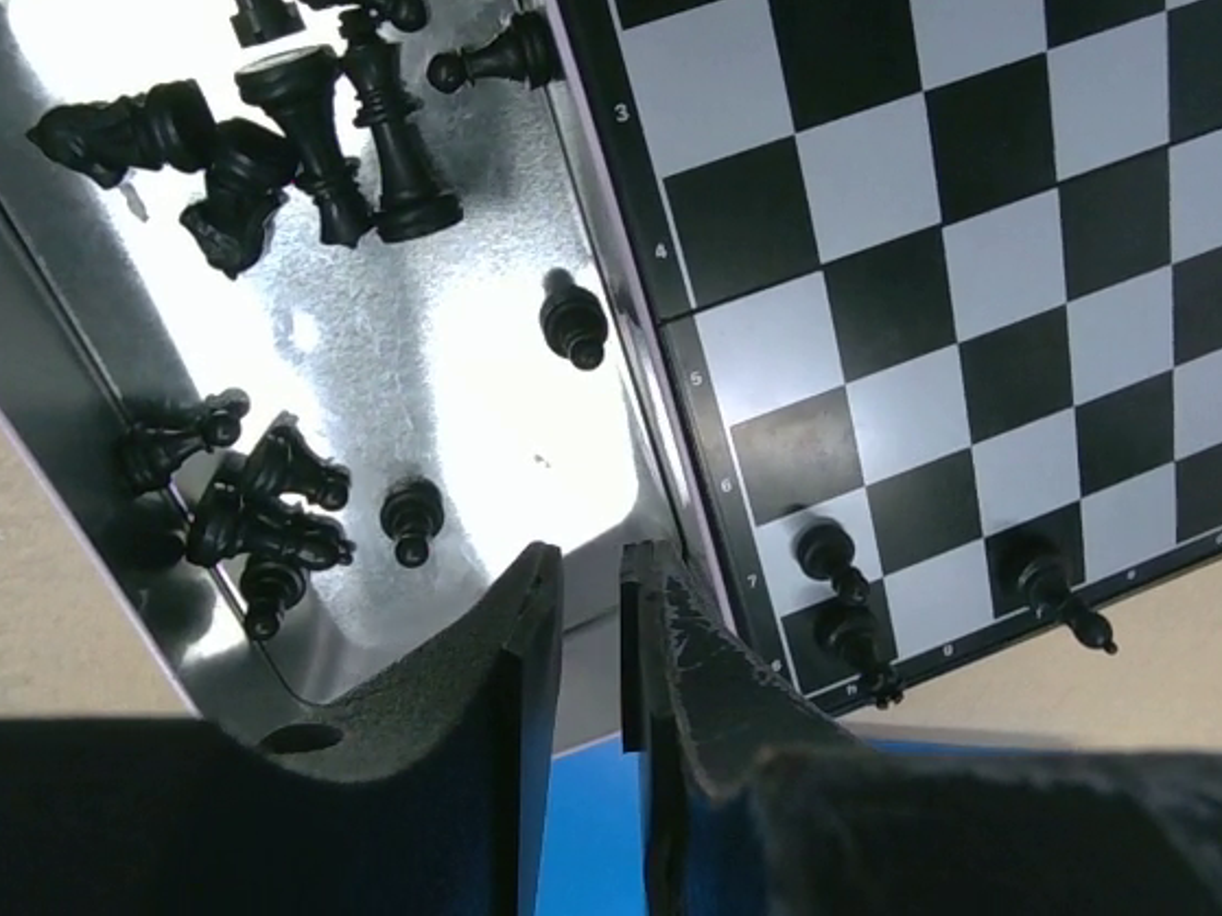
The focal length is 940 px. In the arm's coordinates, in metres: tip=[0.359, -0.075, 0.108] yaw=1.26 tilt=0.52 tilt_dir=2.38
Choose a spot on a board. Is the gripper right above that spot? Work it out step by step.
Board: at (1081, 143)
Spot straight below the gripper: (529, 375)
Error right in the image ≈ 0.132 m
Error up in the image ≈ 0.055 m
Image right, in the arm's axes = (cos(yaw), sin(yaw)) = (cos(1.26), sin(1.26)) = (0.306, 0.952)
Image up, in the arm's axes = (-sin(yaw), cos(yaw)) = (-0.952, 0.306)
Move = error right × image right + error up × image up = 0.132 × (0.306, 0.952) + 0.055 × (-0.952, 0.306) = (-0.012, 0.142) m
New position = tip + move = (0.359, -0.075) + (-0.012, 0.142) = (0.347, 0.067) m
Distance to move = √((-0.012)² + 0.142²) = 0.143 m
Lined up (within 0.02 m)? 0.143 ≥ 0.02, so no
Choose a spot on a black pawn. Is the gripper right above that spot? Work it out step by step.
Black pawn: at (514, 55)
Spot straight below the gripper: (529, 375)
Error right in the image ≈ -0.003 m
Error up in the image ≈ 0.074 m
Image right, in the arm's axes = (cos(yaw), sin(yaw)) = (cos(1.26), sin(1.26)) = (0.306, 0.952)
Image up, in the arm's axes = (-sin(yaw), cos(yaw)) = (-0.952, 0.306)
Move = error right × image right + error up × image up = -0.003 × (0.306, 0.952) + 0.074 × (-0.952, 0.306) = (-0.071, 0.020) m
New position = tip + move = (0.359, -0.075) + (-0.071, 0.020) = (0.288, -0.055) m
Distance to move = √((-0.071)² + 0.020²) = 0.074 m
Lined up (within 0.02 m)? 0.074 ≥ 0.02, so no
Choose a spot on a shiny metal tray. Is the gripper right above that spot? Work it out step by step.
Shiny metal tray: at (44, 5)
Spot straight below the gripper: (529, 375)
Error right in the image ≈ -0.090 m
Error up in the image ≈ 0.084 m
Image right, in the arm's axes = (cos(yaw), sin(yaw)) = (cos(1.26), sin(1.26)) = (0.306, 0.952)
Image up, in the arm's axes = (-sin(yaw), cos(yaw)) = (-0.952, 0.306)
Move = error right × image right + error up × image up = -0.090 × (0.306, 0.952) + 0.084 × (-0.952, 0.306) = (-0.108, -0.060) m
New position = tip + move = (0.359, -0.075) + (-0.108, -0.060) = (0.251, -0.135) m
Distance to move = √((-0.108)² + (-0.060)²) = 0.124 m
Lined up (within 0.02 m)? 0.124 ≥ 0.02, so no
